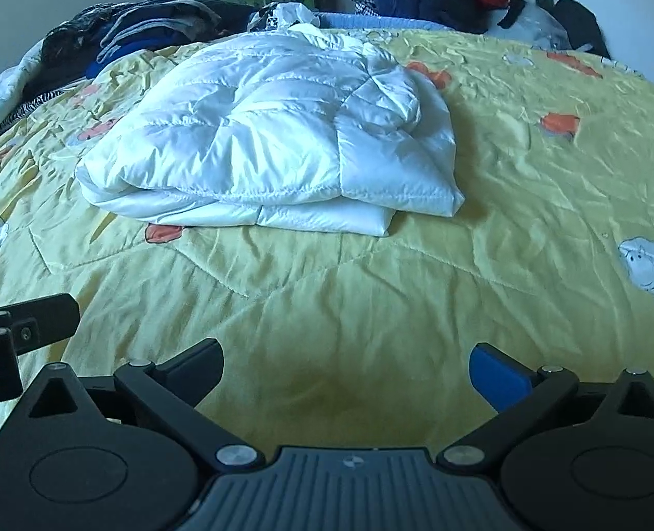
dist point (121, 130) to point (159, 247) (cm): 9.1
dist point (210, 302) to point (214, 298) (cm): 0.4
dist point (464, 219) to point (213, 27) (cm): 84.7
point (214, 298) depth from viewpoint (cm): 21.8
point (464, 219) depth (cm): 24.9
depth to point (121, 130) (cm): 23.8
more remote of point (210, 302) and point (159, 247): point (159, 247)
